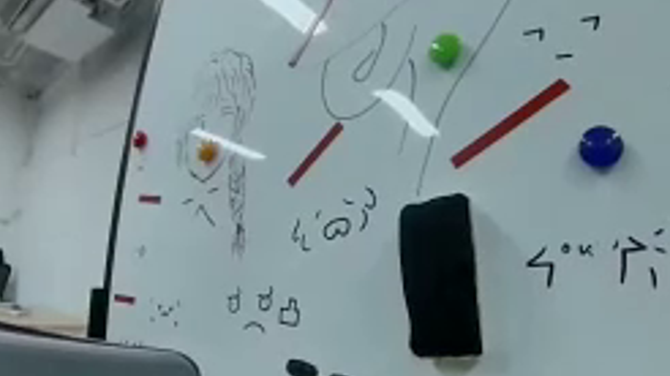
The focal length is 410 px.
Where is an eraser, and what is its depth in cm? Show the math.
Location: (439, 279)
Endpoints: (432, 199), (447, 356)
Apparent size = sqrt((447 - 432)**2 + (356 - 199)**2) = 158 px
Real size ~ 11.3 cm
Depth = focal length * real size / apparent size = 410 * 11.3 / 158 = 29.3 cm
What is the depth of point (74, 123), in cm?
327.2
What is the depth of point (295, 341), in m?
0.365
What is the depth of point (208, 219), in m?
0.472
